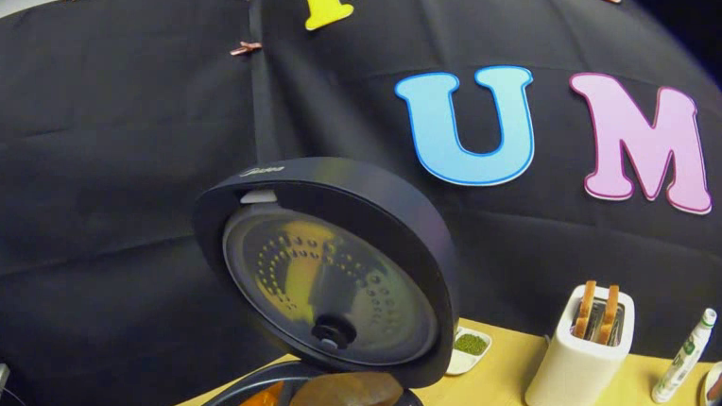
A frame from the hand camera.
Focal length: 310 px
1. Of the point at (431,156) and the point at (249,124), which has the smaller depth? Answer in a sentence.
The point at (431,156) is closer to the camera.
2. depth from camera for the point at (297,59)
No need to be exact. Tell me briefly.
0.78 m from the camera.
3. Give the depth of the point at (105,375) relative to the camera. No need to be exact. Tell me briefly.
Roughly 0.61 m from the viewpoint.
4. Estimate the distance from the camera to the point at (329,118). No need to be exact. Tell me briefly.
About 0.77 m.
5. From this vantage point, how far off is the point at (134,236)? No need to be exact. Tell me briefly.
Somewhere near 0.76 m.
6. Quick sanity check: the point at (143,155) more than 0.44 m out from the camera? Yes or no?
yes
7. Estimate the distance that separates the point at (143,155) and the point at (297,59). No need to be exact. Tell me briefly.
0.57 m
